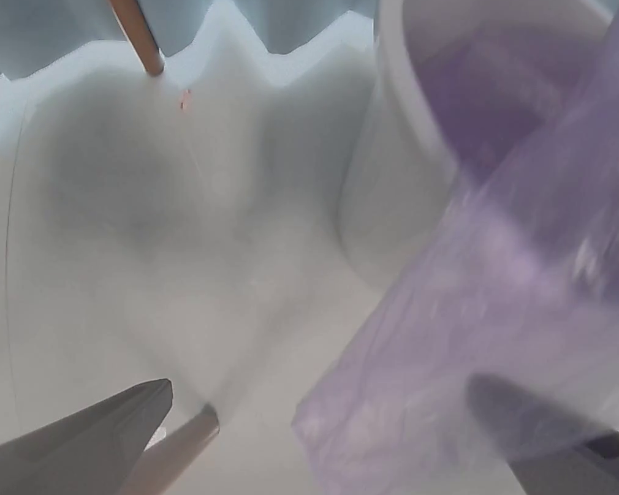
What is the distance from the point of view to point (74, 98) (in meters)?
0.353

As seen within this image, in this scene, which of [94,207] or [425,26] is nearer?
[425,26]

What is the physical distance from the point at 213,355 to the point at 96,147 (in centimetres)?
29.1

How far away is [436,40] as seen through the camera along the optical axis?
18.1 centimetres

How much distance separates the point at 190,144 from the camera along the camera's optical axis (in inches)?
13.90

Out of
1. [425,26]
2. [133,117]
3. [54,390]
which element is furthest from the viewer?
[133,117]

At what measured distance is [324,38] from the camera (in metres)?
0.391

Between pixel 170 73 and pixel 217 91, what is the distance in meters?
0.079

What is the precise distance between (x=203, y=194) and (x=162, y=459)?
26.3 cm

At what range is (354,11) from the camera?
0.371 meters

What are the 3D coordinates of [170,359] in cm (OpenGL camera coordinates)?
(-14.1, -11.6, -30.1)

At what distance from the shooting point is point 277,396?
11.70 inches

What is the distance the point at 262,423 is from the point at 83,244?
276 millimetres

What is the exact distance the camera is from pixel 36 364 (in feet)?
0.923

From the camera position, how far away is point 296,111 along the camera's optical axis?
0.371m

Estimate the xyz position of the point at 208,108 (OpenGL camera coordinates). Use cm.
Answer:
(-12.7, 17.3, -36.5)

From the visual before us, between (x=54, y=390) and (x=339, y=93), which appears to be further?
(x=339, y=93)

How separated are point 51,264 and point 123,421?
0.349m

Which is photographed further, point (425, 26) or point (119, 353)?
point (119, 353)

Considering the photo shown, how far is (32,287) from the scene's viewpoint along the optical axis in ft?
0.986

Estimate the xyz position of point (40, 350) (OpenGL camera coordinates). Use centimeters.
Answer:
(-30.3, -12.1, -28.6)

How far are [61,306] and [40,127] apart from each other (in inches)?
9.96

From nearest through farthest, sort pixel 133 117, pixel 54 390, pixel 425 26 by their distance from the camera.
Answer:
1. pixel 425 26
2. pixel 54 390
3. pixel 133 117
